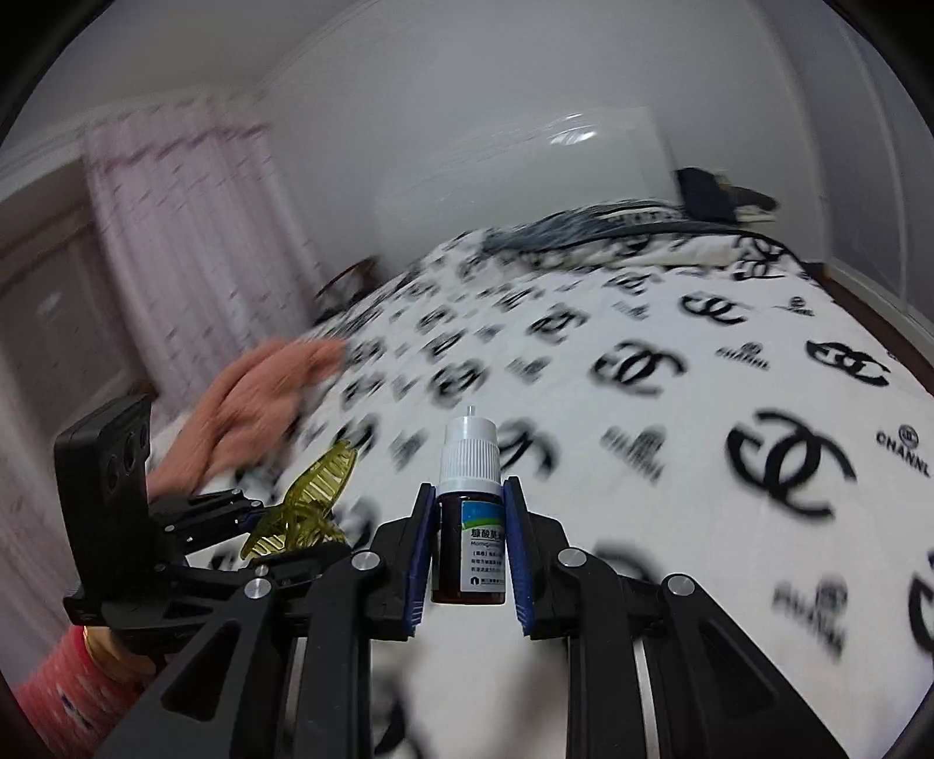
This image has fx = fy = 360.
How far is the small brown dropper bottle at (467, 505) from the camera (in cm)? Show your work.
Physical size ≈ 2.0 cm
Opposite edges: (438, 505), (502, 505)
Apparent size = 502 - 438 = 64 px
Distance = focal length × physical size / apparent size = 360 × 2.0 / 64 = 11.2 cm
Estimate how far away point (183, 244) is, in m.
1.342
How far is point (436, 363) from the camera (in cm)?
63.5
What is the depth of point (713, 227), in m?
0.511
